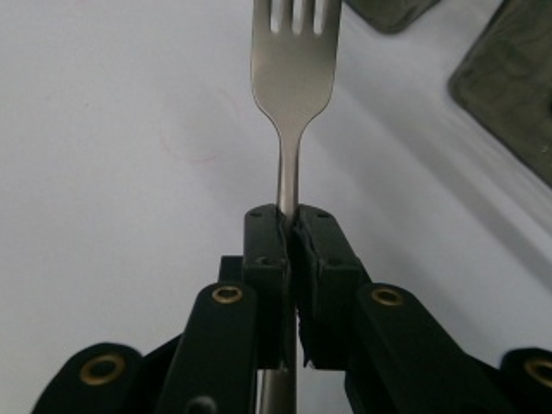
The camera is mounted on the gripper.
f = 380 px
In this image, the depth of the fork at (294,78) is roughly 0.086 m.
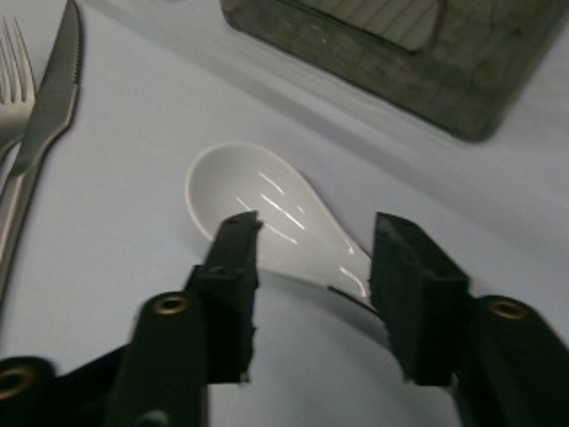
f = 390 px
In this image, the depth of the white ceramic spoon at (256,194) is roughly 0.152 m.
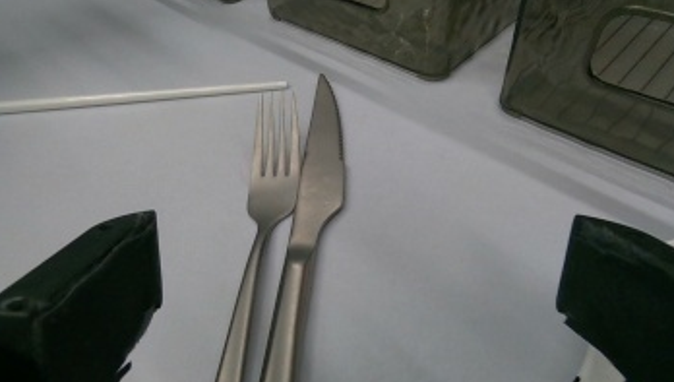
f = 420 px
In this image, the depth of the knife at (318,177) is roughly 0.193 m.
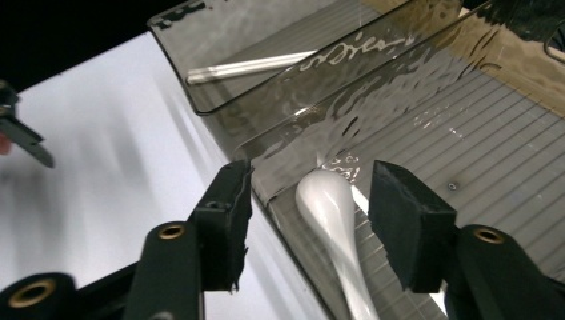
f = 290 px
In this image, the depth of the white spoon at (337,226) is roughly 0.203 m.
